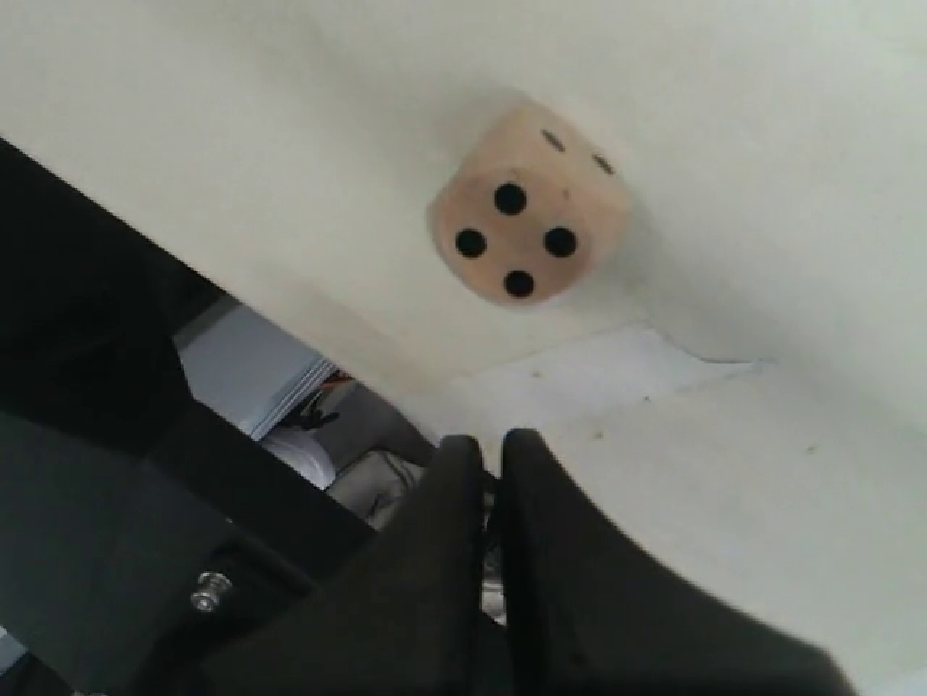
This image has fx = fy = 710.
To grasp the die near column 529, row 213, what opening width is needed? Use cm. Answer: Best guess: 3.9cm.
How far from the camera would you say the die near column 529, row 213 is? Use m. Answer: The die near column 529, row 213 sits about 0.130m away.
